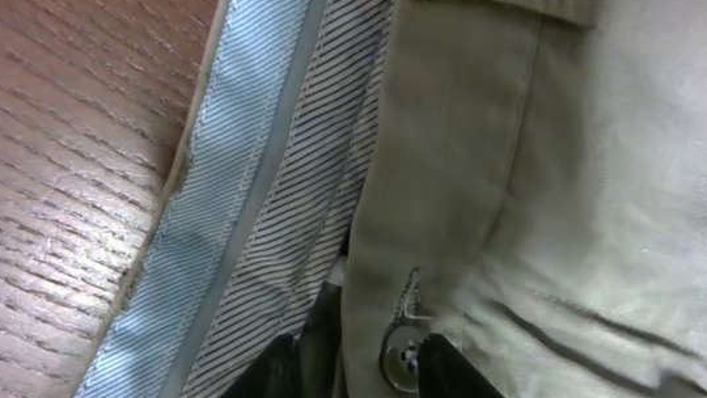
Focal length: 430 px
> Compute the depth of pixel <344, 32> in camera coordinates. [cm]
That's 9.0 cm.
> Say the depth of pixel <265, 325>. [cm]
Maybe 9.7 cm.
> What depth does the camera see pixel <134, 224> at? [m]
Its depth is about 0.096 m.
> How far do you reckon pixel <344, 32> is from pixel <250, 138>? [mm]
The distance is about 30 mm.
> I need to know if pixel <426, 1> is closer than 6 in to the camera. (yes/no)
yes
